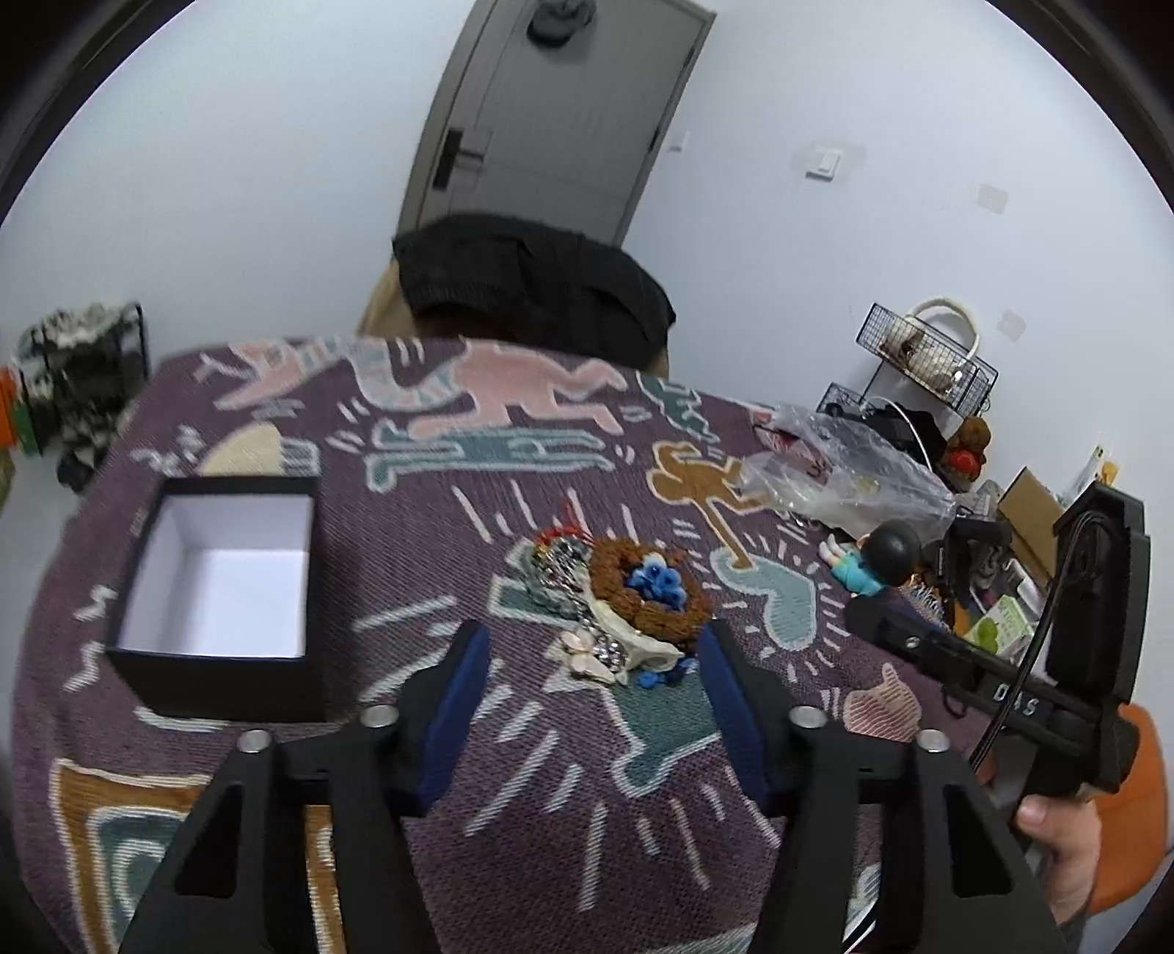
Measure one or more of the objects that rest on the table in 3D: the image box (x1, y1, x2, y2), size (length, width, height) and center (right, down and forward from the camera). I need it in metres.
- brown scrunchie: [589, 538, 712, 652]; [0.085, 0.070, 0.034]; [0.036, 0.077, 0.276] m

